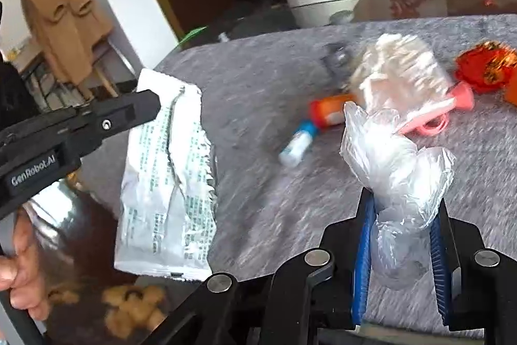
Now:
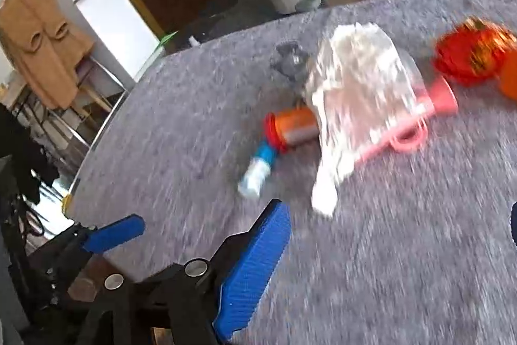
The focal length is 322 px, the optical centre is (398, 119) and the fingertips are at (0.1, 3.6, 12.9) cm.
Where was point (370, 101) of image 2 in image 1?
[409, 90]
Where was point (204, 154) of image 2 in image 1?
[242, 130]
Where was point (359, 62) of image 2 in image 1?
[400, 61]
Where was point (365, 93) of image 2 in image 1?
[405, 84]
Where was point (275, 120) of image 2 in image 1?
[319, 104]
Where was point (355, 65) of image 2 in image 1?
[396, 63]
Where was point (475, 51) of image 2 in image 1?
[489, 65]
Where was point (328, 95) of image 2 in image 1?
[373, 83]
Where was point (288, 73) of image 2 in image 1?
[331, 68]
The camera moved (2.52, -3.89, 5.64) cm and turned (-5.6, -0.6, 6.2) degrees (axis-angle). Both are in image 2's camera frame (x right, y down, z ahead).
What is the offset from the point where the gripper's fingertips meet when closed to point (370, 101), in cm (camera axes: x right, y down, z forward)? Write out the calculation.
In image 1: (409, 90)
Lens distortion: small
Corrected for the turn = (409, 90) rotated by (5.6, 0.6, -6.2) degrees = (408, 57)
Parallax in y = 57 - 101 = -44 px
Pixels from centre = 57 - 119 = -62 px
Depth = (focal length * move down - pixels from centre * move ahead) / parallax = (322 * (-3.89) - (-62) * 5.64) / (-44) = (-1252.58 - (-349.68)) / (-44) = -902.9 / (-44) = 20.5 cm
Right of the camera = (x - centre x) * depth / focal length = (370 - 398) * 20.5 / 322 = -1.8 cm
Down from the camera = (y - centre y) * depth / focal length = (101 - 119) * 20.5 / 322 = -1.1 cm
From the fingertips = (right, down, depth) - fingertips = (-1.8, -1.1, 20.5) - (0.1, 3.6, 12.9) = (-1.9, -4.7, 7.6) cm
Between the fingers? no
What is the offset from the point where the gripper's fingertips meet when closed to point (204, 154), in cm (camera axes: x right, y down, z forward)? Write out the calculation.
In image 1: (242, 130)
Lens distortion: too large to triangulate
Estimated depth ≈ 30.0 cm
Right of the camera ≈ -20.8 cm
Down from the camera ≈ 3.7 cm
From the fingertips = (right, down, depth) - fingertips = (-20.8, 3.7, 30.0) - (0.1, 3.6, 12.9) = (-20.9, 0.1, 17.1) cm
Between the fingers? no
